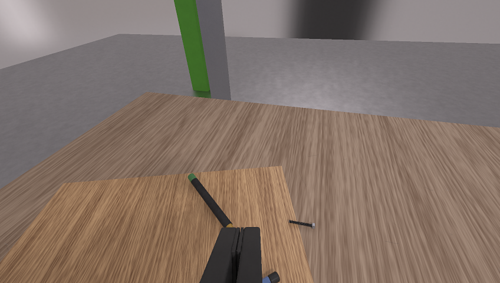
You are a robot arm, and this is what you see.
Which way is the bolt from the fingertips, left or right, and how far?
Answer:
That's 66 millimetres right.
How far are the fingers' ends from the pen seen at (210, 201)?
Answer:
172 millimetres, roughly.
Lateral offset, tool tip to the spot at (403, 150)?
Answer:
259 millimetres right, more or less.
Give me the depth of the spot at (41, 257).
Answer:
I'd say 241 millimetres.
In the direction the gripper is pointing, how far off is the bolt?
Answer:
143 millimetres along the approach axis.
Distance of the spot at (403, 150) from the lens?
Answer:
Depth: 362 millimetres.
The spot at (117, 164) closer than 250 millimetres to the fingertips? Return a boolean.
Answer:
False
The spot at (41, 257) — left of the gripper or not? Return a boolean.
Answer:
True
